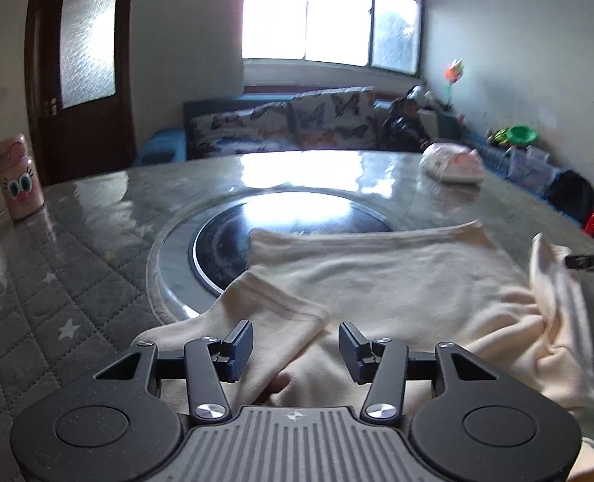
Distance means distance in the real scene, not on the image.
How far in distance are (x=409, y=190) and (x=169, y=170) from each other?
44.0 centimetres

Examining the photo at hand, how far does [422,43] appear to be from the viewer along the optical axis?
2.540m

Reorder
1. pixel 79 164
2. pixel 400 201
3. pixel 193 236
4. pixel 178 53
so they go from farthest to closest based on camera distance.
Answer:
pixel 79 164 → pixel 178 53 → pixel 400 201 → pixel 193 236

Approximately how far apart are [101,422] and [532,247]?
47.8cm

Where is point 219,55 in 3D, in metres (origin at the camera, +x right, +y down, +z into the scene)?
(-0.511, -1.249, 1.627)

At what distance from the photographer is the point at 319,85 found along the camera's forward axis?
246.5 centimetres

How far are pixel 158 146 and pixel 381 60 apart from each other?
2.558m

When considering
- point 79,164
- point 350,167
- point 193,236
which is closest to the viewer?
point 193,236

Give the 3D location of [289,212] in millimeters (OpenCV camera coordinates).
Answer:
(-10, -35, 366)

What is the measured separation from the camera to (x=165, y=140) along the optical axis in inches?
51.32

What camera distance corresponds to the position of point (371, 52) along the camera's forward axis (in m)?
2.529

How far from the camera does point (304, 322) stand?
187mm

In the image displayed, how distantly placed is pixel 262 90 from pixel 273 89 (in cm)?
9.6

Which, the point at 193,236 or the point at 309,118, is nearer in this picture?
the point at 193,236

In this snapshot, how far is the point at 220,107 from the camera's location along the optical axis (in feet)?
5.574

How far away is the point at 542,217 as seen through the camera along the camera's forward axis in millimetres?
427

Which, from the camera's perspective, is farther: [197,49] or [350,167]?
[197,49]

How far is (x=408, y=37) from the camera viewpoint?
251.7 centimetres

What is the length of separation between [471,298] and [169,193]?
1.372 feet

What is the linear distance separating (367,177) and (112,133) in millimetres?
2042

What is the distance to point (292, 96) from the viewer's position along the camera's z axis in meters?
1.796

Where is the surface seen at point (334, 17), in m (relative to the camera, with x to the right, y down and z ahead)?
(0.370, -2.219, 2.251)

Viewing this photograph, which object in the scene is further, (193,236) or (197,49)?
(197,49)
